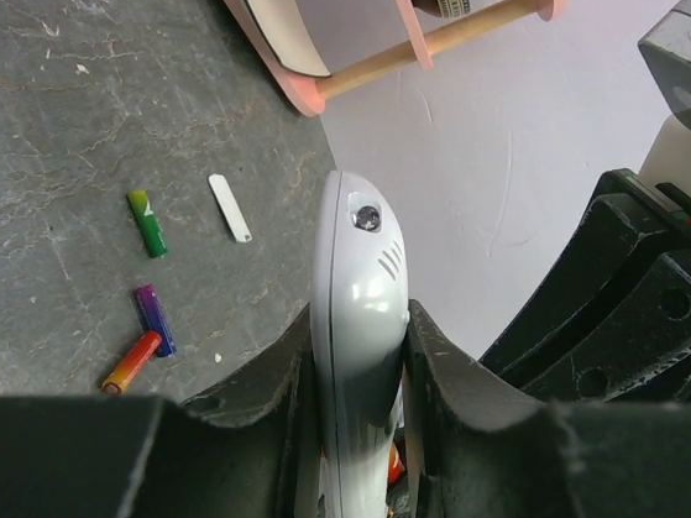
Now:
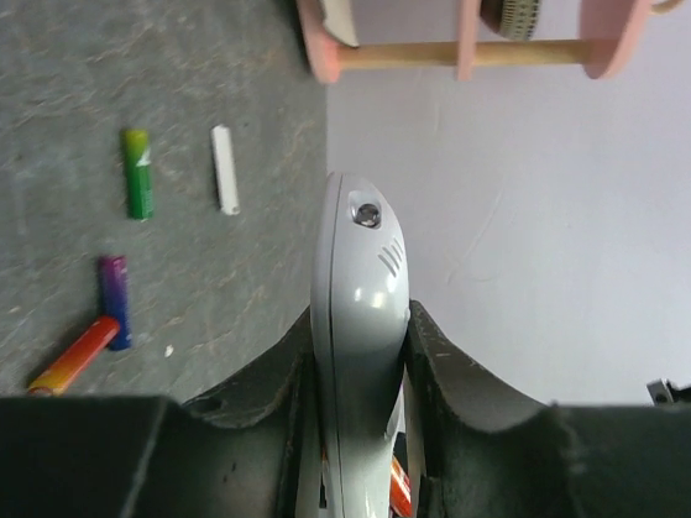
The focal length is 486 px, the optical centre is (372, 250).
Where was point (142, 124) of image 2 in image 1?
[143, 186]
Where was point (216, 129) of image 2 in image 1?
[212, 177]
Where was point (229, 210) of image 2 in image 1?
[242, 239]
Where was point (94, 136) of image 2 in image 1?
[105, 203]
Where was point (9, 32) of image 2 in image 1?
[23, 146]
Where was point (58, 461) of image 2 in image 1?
on the gripper
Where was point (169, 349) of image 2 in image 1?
[218, 356]
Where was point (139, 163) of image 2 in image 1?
[145, 214]
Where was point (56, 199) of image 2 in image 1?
[87, 252]
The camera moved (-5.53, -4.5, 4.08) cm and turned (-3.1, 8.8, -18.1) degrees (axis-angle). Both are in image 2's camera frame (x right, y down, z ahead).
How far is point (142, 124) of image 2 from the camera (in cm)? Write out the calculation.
Match in image 1: (143, 186)
Lens distortion: small
Without the rotation = (143, 186) rotated by (3.1, -8.8, 18.1) degrees = (81, 65)
Disparity in x = 81 - 142 = -61 px
Pixels from centre = 81 - 372 = -291 px
Depth = (focal length * move right - pixels from centre * move ahead) / disparity = (486 * (-5.53) - (-291) * 4.08) / (-61) = (-2687.58 - (-1187.28)) / (-61) = -1500.3 / (-61) = 24.6 cm
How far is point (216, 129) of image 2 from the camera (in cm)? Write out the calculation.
Match in image 1: (212, 177)
Lens distortion: small
Without the rotation = (212, 177) rotated by (3.1, -8.8, 18.1) degrees = (161, 83)
Disparity in x = 161 - 216 = -55 px
Pixels from centre = 161 - 372 = -211 px
Depth = (focal length * move right - pixels from centre * move ahead) / disparity = (486 * (-5.53) - (-211) * 4.08) / (-55) = (-2687.58 - (-860.88)) / (-55) = -1826.7 / (-55) = 33.2 cm
